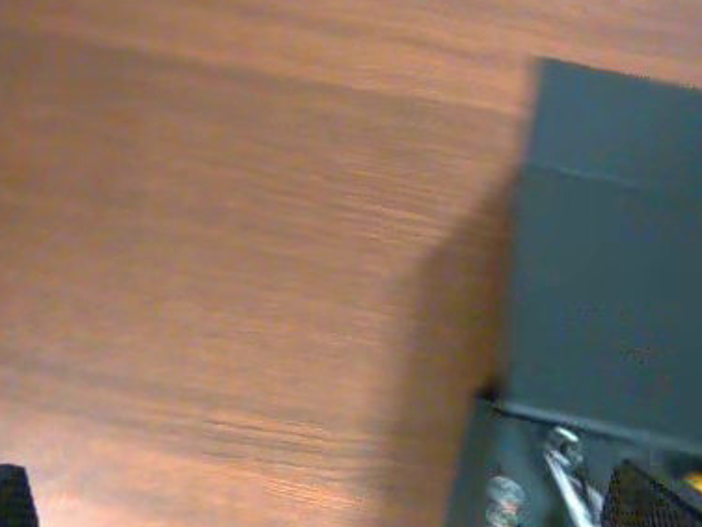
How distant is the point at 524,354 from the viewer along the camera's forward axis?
35.2 cm

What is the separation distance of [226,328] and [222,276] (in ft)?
0.120

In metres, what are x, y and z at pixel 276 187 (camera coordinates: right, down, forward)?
(-0.053, -0.054, 0.430)

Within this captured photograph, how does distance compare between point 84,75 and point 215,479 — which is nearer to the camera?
point 215,479

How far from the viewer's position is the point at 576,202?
1.367 ft

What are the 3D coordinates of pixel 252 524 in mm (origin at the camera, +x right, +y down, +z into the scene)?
(-68, 178, 405)

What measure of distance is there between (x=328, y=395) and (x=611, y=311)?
189 mm

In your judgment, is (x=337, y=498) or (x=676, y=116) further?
(x=676, y=116)

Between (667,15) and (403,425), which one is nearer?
(403,425)

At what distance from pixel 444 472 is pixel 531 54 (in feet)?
0.987

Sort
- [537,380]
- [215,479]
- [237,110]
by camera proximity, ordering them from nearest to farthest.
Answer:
[537,380]
[215,479]
[237,110]

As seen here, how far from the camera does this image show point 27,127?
0.431 metres

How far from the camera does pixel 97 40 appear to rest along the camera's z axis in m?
0.439

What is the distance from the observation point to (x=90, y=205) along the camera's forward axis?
0.426 meters

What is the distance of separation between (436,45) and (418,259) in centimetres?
15.6

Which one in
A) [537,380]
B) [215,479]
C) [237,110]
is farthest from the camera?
[237,110]

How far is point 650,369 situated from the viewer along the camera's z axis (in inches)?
13.99

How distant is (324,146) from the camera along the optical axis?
433 millimetres

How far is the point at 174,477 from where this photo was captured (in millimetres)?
407

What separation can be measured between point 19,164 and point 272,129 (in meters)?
0.186

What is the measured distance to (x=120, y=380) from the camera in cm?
41.3

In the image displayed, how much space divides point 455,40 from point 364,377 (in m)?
0.250

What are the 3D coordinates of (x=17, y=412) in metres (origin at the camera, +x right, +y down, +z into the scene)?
(-0.234, 0.105, 0.410)
